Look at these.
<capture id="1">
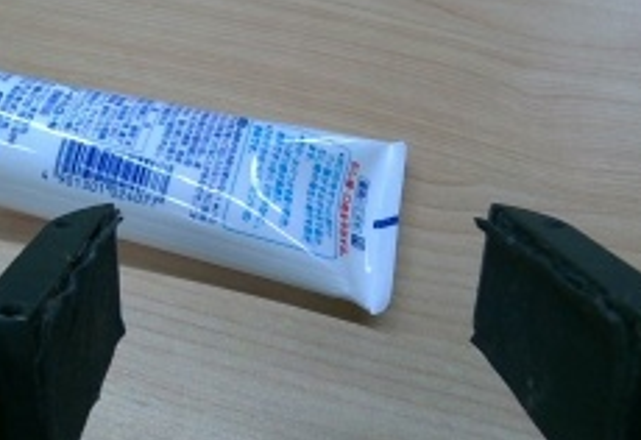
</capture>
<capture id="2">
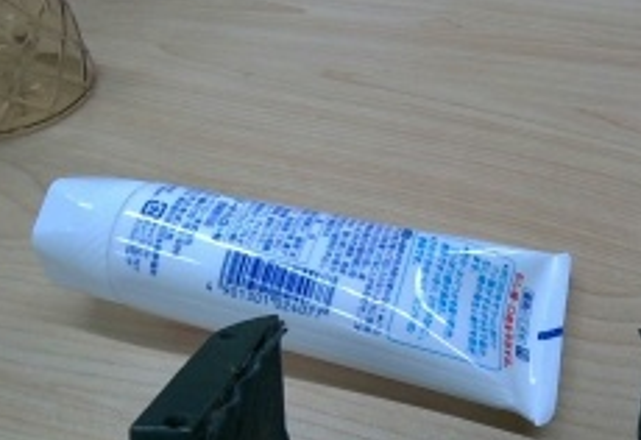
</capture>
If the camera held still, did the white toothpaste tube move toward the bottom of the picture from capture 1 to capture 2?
yes
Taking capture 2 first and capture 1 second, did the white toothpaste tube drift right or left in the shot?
left
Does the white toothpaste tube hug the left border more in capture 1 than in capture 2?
yes
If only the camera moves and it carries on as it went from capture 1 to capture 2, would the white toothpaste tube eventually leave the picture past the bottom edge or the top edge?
the bottom edge
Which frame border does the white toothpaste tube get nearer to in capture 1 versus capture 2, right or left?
left
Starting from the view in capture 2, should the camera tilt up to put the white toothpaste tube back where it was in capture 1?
no
